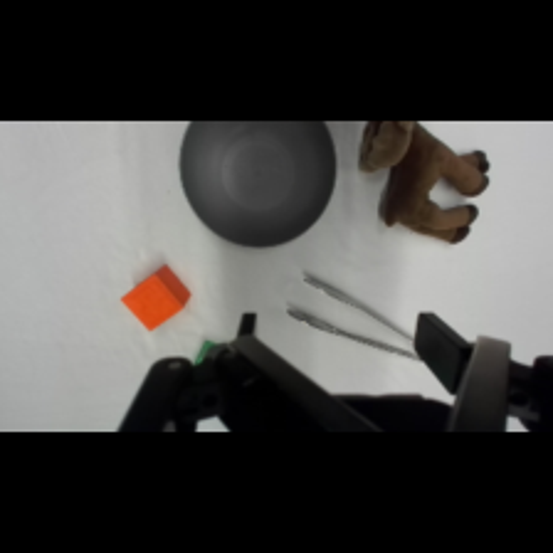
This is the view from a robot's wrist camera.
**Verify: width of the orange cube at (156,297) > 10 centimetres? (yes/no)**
No

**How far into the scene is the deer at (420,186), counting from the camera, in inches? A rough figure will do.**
14

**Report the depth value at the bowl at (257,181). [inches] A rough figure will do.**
15

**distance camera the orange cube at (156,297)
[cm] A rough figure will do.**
38

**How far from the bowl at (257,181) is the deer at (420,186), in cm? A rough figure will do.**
20

